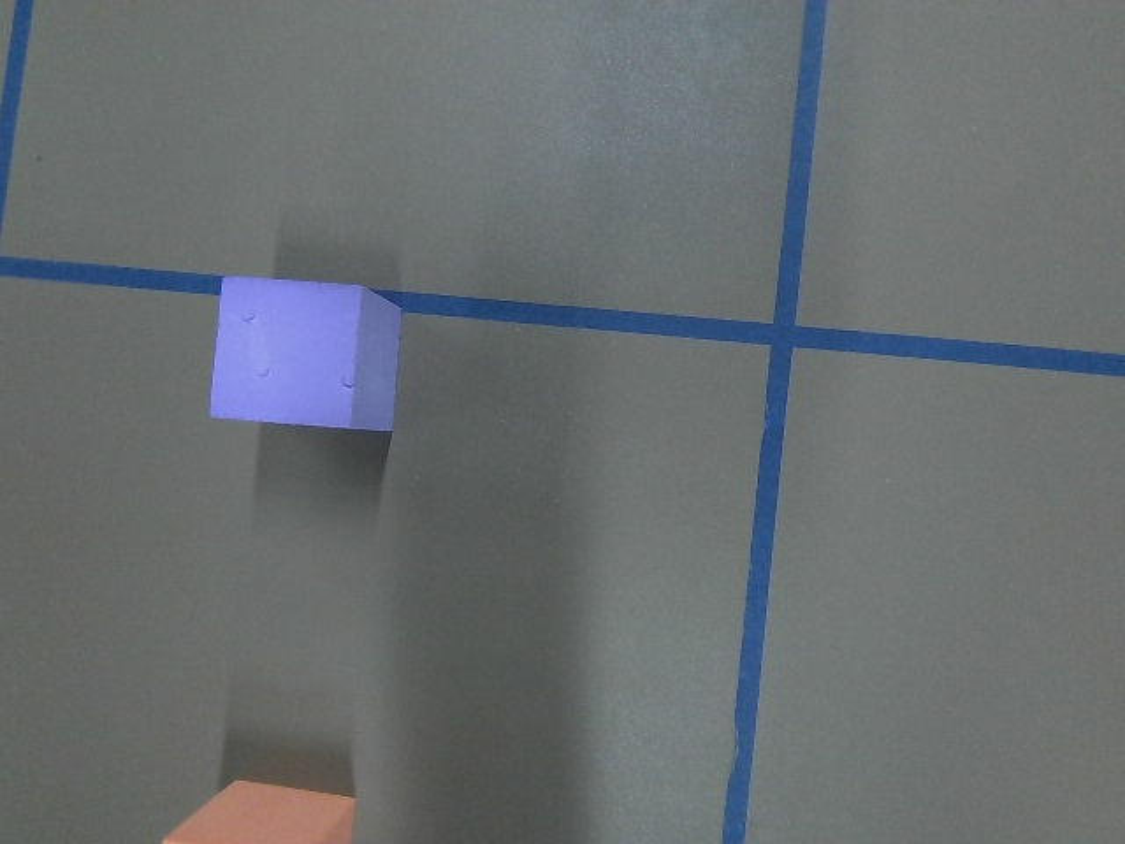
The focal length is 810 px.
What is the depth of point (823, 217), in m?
0.385
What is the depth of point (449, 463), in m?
0.393
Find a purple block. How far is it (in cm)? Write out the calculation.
Location: (306, 350)
Edge pixels: (217, 345), (396, 360)
Span in pixels = sqrt((396 - 217)^2 + (360 - 345)^2) = 180 px
Actual span: about 7.8 cm
Distance = focal length * actual span / span in pixels = 810 * 7.8 / 180 = 35.1 cm
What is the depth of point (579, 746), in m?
0.383
